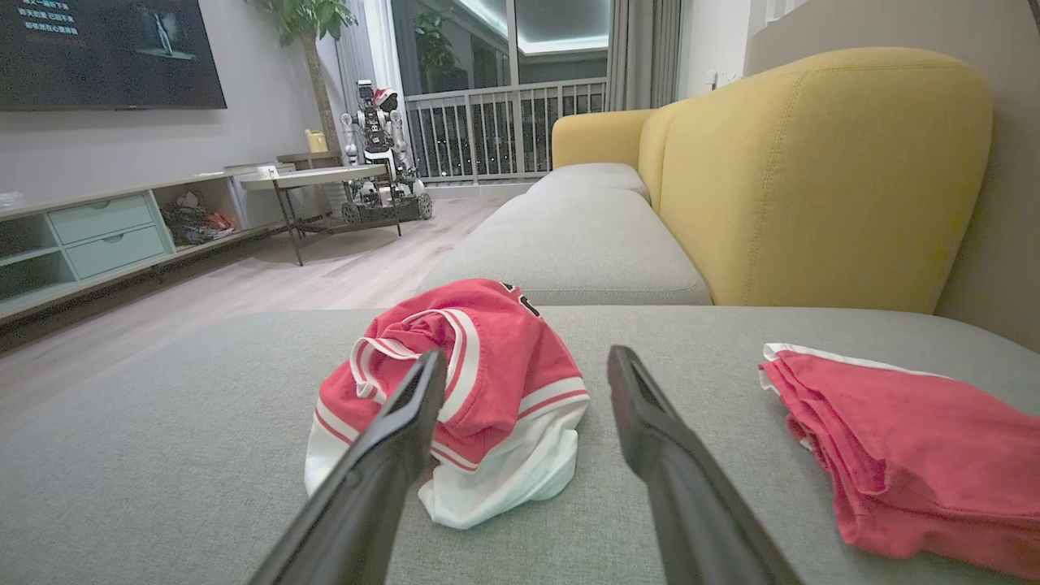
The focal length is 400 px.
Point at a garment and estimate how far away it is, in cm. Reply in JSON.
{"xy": [464, 391], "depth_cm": 23.8}
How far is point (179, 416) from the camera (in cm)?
36.3
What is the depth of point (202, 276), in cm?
222.8
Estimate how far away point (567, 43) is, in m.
3.596
